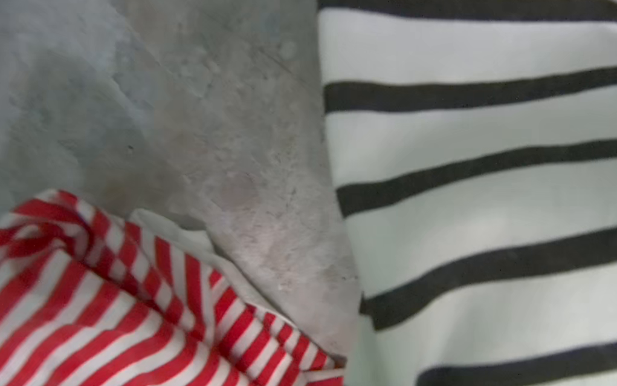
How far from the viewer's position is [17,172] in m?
0.18

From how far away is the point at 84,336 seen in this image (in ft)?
0.45

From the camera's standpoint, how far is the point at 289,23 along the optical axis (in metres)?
0.13

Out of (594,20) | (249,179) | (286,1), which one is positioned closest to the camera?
(594,20)

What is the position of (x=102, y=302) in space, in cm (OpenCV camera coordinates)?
(-5.5, 2.9, 12.6)

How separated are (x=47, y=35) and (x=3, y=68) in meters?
0.02

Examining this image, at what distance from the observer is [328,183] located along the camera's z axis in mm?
143

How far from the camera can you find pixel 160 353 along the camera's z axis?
0.432 feet

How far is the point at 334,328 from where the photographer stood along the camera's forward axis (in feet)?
0.54

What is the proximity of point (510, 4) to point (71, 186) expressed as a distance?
0.17 m

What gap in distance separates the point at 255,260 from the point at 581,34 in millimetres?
129

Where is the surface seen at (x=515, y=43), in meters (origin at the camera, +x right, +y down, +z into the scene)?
(0.054, -0.036, 0.099)

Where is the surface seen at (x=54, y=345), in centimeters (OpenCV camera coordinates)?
(-7.4, 4.4, 13.9)

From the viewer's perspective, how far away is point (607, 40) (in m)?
0.09

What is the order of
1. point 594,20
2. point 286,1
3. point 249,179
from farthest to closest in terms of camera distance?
1. point 249,179
2. point 286,1
3. point 594,20

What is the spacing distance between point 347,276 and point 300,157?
46 millimetres

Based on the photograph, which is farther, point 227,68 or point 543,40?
point 227,68

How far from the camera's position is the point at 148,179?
16.5 cm

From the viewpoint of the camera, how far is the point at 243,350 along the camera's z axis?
0.15 m

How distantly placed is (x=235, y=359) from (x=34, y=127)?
4.23 inches

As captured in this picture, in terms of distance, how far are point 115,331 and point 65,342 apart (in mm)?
19

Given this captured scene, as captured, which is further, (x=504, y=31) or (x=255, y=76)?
(x=255, y=76)
